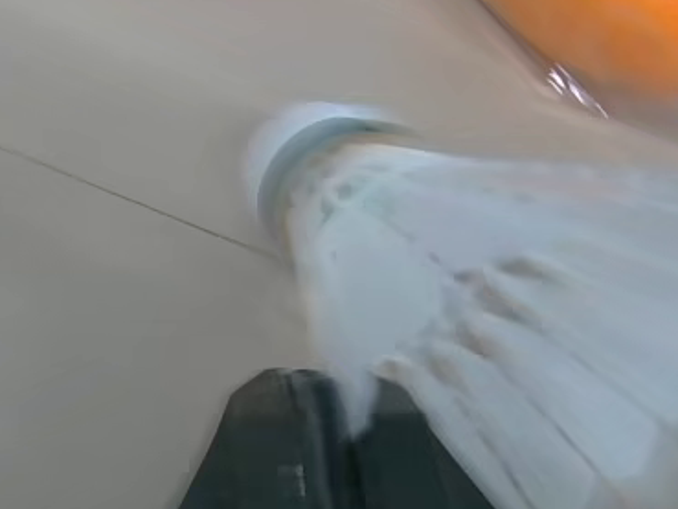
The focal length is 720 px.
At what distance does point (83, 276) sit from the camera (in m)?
0.107

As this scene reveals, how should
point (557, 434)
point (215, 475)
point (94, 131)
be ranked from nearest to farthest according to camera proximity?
point (215, 475) < point (557, 434) < point (94, 131)

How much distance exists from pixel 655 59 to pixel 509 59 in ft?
0.093

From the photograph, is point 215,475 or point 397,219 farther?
point 397,219

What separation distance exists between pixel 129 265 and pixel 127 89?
4.6 centimetres

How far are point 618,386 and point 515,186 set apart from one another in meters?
0.041

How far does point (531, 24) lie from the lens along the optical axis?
0.561 feet

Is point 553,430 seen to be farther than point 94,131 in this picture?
No

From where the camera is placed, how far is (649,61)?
0.160 m

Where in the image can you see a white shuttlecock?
[487,298]

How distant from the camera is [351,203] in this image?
0.388ft

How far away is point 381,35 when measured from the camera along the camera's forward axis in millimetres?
173

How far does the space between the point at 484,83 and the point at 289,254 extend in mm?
71

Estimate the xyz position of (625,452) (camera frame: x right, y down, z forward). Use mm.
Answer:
(39, 27, 101)

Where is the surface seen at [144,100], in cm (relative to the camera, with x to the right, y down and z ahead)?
(-3.8, -3.0, 13.9)

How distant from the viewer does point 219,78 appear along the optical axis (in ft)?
0.484

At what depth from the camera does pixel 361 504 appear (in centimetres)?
6.3

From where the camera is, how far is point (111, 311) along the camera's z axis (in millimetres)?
103
